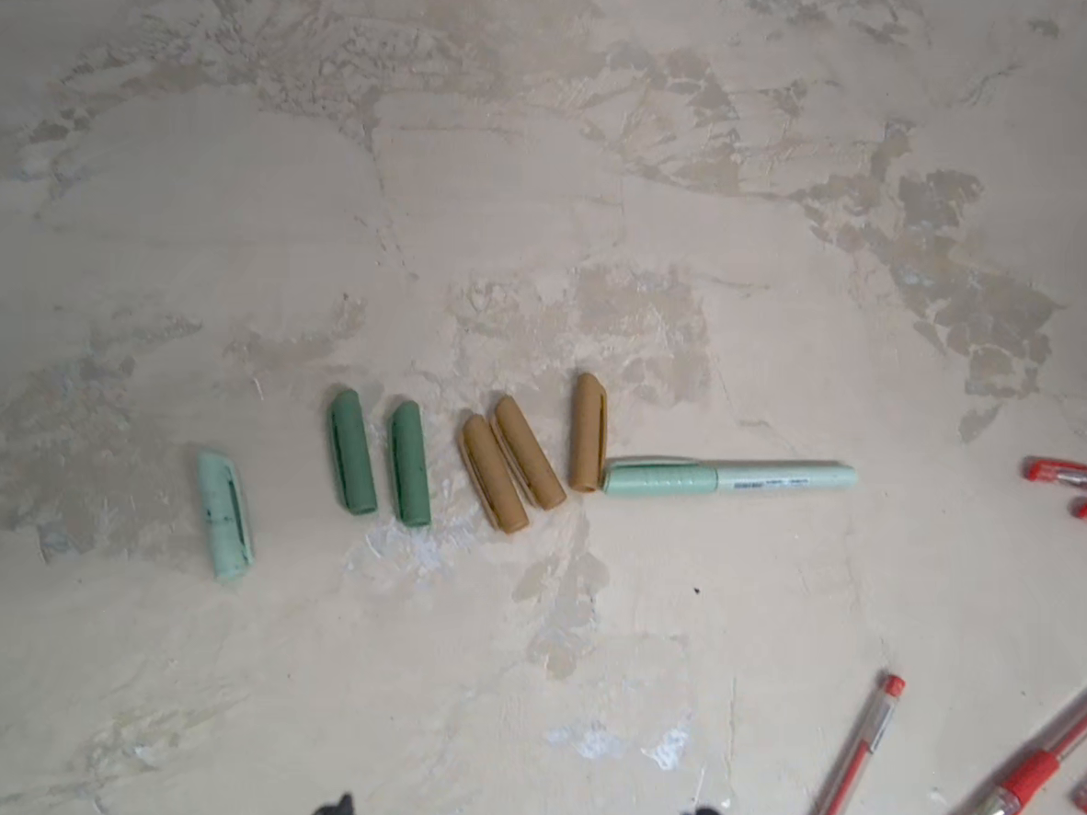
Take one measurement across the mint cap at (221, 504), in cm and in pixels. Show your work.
Physical size: about 5.8 cm
Opposite edges: (211, 450), (236, 578)
Size in the image = sqrt((236 - 211)^2 + (578 - 450)^2) = 130 px
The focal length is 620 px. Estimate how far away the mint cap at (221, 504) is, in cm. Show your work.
Depth = focal length * physical size / size in the image = 620 * 5.8 / 130 = 27.7 cm
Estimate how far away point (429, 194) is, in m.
0.348
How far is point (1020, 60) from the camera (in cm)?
42.7
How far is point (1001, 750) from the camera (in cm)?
30.9
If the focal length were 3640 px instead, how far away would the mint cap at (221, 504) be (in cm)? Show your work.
Depth = focal length * physical size / size in the image = 3640 * 5.8 / 130 = 162.4 cm
